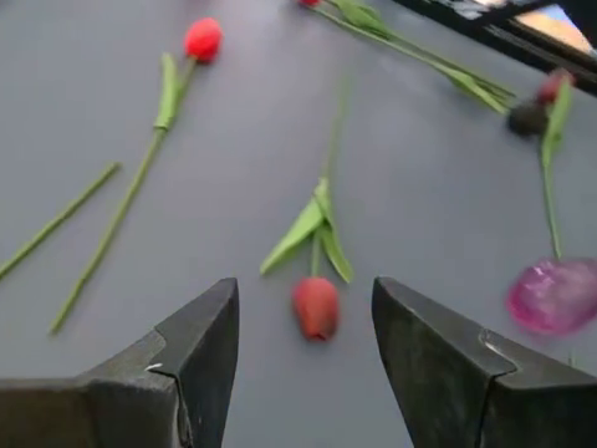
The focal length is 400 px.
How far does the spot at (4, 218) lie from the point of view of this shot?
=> 27.3cm
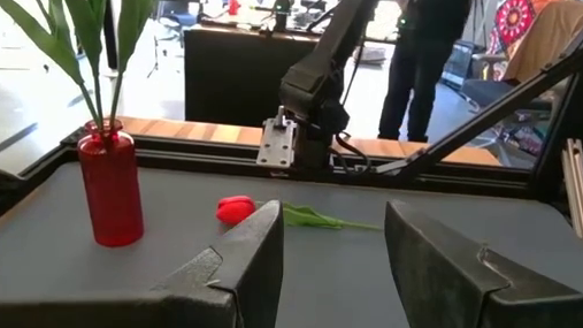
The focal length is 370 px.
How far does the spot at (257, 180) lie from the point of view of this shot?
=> 55.4cm
